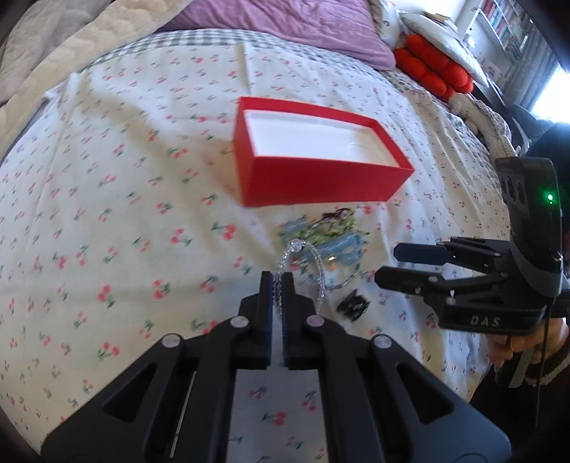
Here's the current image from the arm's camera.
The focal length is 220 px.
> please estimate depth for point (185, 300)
0.137 meters
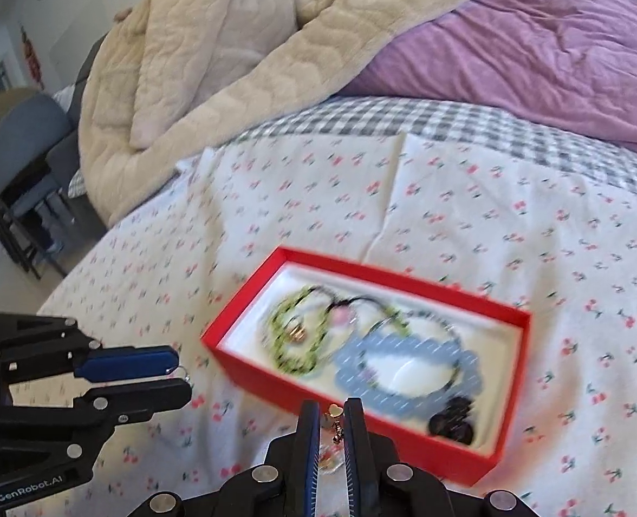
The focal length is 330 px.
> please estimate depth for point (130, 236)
0.470 meters
